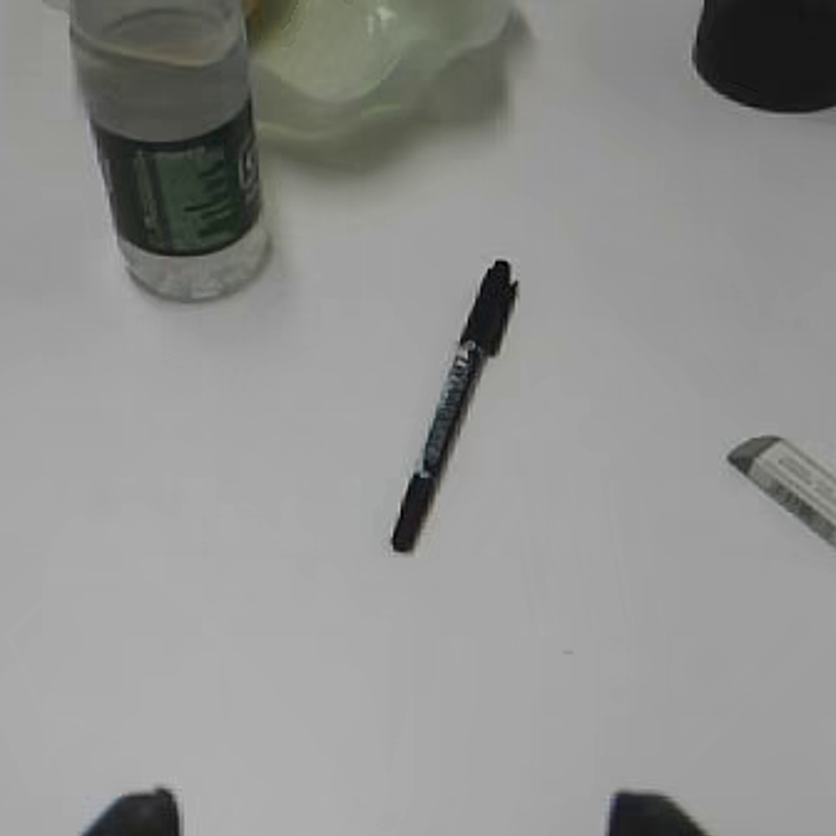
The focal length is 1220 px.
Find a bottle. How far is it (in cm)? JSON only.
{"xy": [165, 63], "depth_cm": 40.5}
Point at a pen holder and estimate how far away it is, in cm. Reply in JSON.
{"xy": [784, 55], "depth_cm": 53.0}
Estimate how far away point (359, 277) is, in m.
0.49
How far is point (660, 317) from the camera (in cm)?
48.0
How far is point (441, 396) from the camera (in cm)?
44.9
